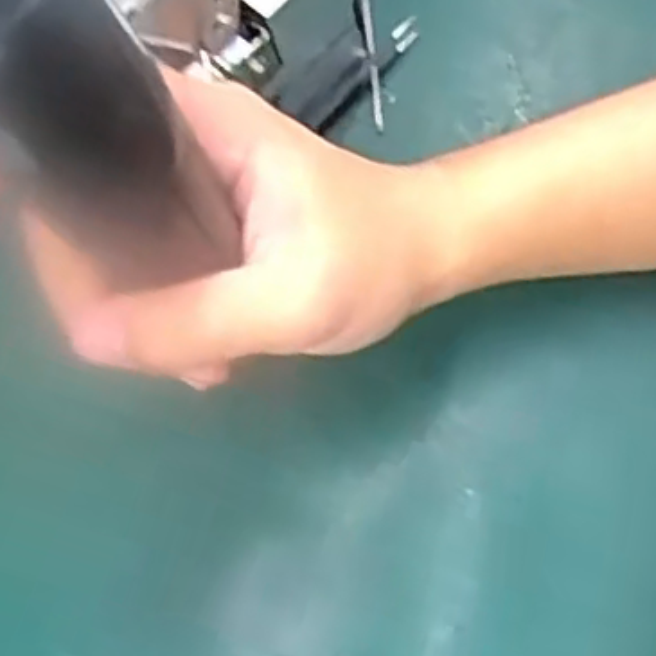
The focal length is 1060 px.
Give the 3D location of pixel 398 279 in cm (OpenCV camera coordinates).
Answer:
(2.1, -1.4, 30.9)

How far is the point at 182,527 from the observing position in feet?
1.271

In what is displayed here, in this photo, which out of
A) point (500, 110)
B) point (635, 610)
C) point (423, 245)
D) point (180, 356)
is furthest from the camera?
point (500, 110)

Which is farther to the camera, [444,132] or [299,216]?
[444,132]

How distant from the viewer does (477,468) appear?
0.382 meters

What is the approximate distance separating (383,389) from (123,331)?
0.449ft

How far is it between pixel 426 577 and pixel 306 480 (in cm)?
5.3

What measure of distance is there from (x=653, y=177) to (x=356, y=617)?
177 millimetres

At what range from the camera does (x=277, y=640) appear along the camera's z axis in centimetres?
37.4

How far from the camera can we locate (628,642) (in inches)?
14.21

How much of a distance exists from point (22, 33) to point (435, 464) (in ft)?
0.783

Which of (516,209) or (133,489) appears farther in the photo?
(133,489)

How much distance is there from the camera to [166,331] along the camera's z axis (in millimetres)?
271

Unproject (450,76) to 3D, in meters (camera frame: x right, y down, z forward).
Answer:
(0.051, -0.104, 0.431)

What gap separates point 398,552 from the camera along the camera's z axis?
37.6cm

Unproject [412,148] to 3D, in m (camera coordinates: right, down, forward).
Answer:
(0.035, -0.074, 0.429)

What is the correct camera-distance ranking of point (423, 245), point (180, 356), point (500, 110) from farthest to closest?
point (500, 110) → point (423, 245) → point (180, 356)

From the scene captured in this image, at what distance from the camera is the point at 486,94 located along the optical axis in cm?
42.8

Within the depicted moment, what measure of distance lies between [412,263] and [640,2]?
199 millimetres

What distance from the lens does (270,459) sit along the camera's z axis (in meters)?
0.387

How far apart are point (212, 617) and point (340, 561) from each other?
0.047 meters

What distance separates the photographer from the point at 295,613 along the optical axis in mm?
374

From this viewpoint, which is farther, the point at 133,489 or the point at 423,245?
the point at 133,489
